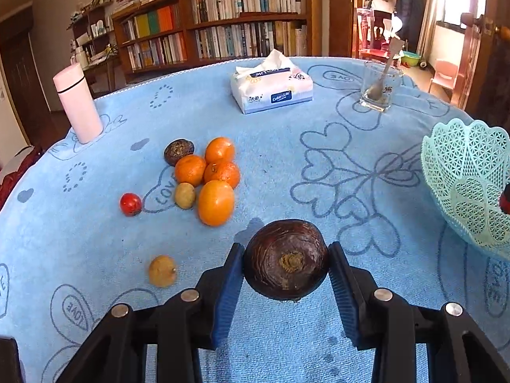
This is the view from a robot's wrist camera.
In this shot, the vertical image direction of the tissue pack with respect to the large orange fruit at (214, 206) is up.
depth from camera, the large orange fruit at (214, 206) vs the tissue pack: closer
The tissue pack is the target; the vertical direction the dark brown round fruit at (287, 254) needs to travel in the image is up.
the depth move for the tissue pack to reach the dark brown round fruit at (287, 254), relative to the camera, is closer
